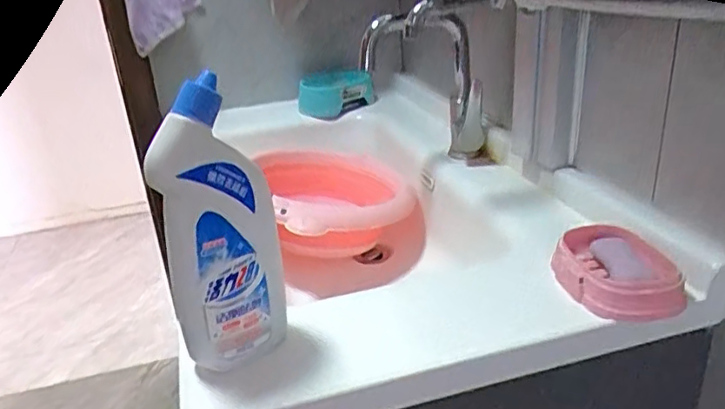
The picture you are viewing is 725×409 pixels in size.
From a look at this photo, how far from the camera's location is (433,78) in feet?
3.576

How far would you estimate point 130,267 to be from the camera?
2.133 metres

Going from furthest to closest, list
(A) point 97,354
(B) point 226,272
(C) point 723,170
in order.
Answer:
(A) point 97,354
(C) point 723,170
(B) point 226,272

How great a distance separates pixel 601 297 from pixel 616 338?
0.038 metres

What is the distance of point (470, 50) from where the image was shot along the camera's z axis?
998 mm

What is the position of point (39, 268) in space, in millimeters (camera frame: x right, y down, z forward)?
(-1317, 261, 2407)

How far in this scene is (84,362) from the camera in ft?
5.962

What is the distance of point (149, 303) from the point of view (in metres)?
2.036

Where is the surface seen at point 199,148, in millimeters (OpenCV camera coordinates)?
(-119, -41, 432)

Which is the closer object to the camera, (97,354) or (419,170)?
(419,170)

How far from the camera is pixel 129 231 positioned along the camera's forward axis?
2313 millimetres

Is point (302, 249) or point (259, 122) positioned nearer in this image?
point (302, 249)

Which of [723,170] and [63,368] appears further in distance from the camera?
[63,368]

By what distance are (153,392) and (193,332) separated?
3.991ft

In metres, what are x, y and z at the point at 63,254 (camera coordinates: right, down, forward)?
(-1.236, 0.207, 2.444)

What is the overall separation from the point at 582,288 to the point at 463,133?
1.541ft

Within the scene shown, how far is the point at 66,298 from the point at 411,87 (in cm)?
168.0

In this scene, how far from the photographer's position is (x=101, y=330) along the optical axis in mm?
2059

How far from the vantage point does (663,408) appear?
2.087 feet

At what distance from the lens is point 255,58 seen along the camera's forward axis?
1221 mm

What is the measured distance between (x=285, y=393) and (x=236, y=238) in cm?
13.3

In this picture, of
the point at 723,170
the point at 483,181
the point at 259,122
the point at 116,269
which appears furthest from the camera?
the point at 116,269

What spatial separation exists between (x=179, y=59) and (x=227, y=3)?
0.152 meters
